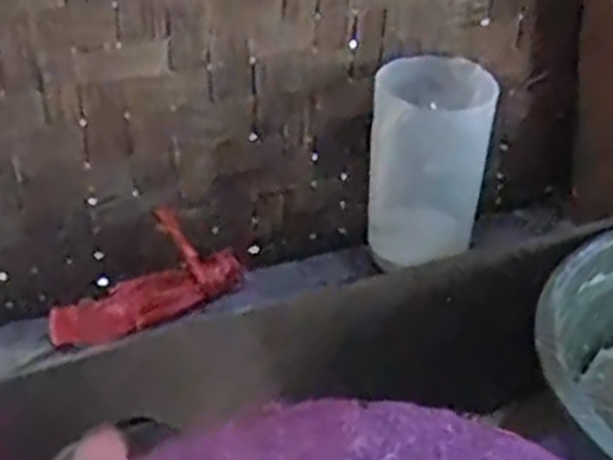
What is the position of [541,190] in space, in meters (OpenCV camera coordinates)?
(0.248, -0.042, 0.961)

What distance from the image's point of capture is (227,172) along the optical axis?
2.813 feet

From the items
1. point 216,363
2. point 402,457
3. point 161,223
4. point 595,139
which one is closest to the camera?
point 402,457

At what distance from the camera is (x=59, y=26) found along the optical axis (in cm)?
72.2

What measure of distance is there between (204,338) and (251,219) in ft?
0.57

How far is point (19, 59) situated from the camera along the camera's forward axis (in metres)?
0.73

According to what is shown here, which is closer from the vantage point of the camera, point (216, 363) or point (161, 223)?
point (216, 363)

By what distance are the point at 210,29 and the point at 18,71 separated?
0.15 metres

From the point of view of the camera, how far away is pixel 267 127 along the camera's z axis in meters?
0.84

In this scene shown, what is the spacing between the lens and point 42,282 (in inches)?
33.21

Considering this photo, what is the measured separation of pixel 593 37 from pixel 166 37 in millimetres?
408

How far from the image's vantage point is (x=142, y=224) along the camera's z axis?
84.8 centimetres

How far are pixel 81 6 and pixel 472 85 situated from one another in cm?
34.4

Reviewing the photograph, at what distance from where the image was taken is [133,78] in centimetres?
77.0

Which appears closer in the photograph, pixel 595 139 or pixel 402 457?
pixel 402 457

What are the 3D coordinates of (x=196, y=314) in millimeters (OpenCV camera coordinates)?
(-100, 78, 858)

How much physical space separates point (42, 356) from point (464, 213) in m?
0.41

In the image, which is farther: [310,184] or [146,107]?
[310,184]

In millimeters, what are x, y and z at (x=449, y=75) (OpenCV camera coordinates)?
(132, -143, 849)

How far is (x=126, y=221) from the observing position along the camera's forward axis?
84.2cm

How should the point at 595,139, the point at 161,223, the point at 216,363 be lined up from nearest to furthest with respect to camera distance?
the point at 216,363, the point at 161,223, the point at 595,139

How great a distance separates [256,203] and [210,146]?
0.08 metres

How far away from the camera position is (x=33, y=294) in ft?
2.77
